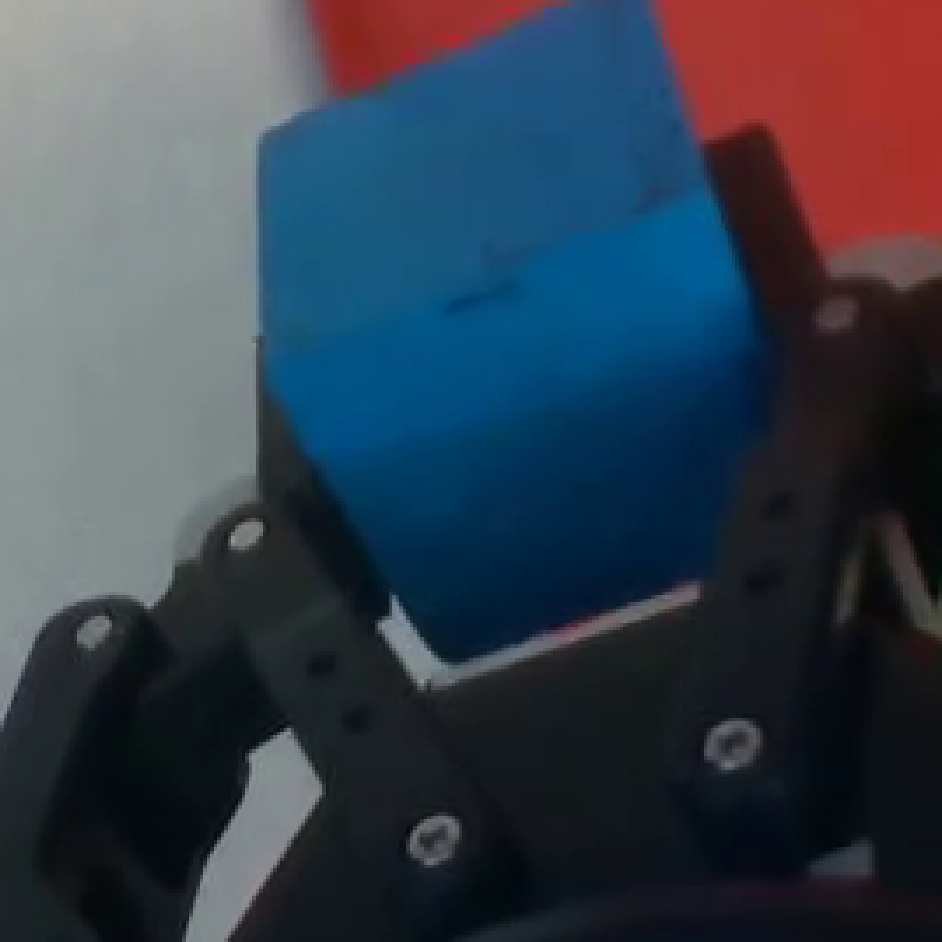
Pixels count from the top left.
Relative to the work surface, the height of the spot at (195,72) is 0 millimetres.
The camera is 374 millimetres above the work surface.
